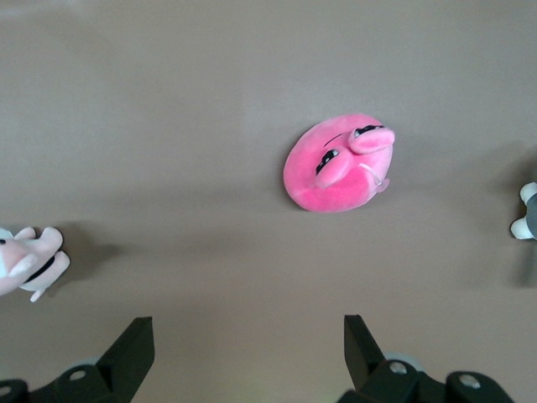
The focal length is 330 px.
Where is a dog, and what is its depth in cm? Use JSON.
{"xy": [29, 262], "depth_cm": 52.5}
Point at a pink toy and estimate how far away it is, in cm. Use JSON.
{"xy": [336, 164], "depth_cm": 45.1}
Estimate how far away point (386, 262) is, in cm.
65.4
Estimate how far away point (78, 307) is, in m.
0.670
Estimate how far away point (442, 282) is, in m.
0.660
